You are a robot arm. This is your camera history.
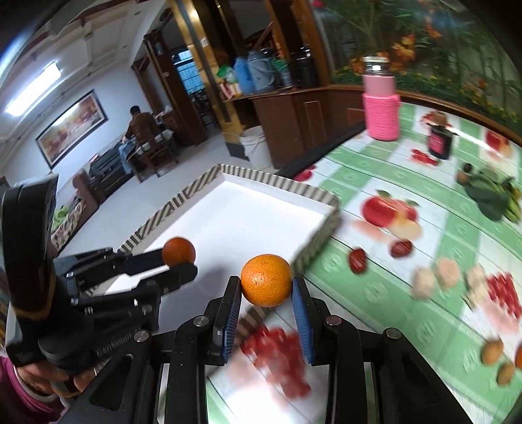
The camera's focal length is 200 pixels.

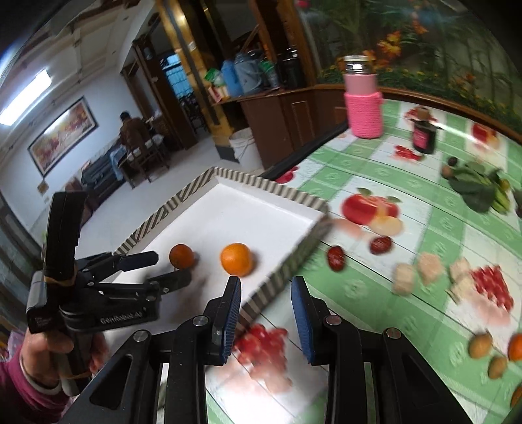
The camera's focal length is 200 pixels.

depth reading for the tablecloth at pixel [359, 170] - 30 cm.
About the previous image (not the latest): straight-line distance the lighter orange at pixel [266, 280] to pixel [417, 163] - 35 cm.
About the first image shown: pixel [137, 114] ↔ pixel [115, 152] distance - 173 cm.
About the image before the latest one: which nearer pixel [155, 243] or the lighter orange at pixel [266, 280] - The lighter orange at pixel [266, 280].
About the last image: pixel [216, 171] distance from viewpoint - 33 cm.
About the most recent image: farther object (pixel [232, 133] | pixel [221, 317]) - Pixel [232, 133].
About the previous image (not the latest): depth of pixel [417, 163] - 27 cm.
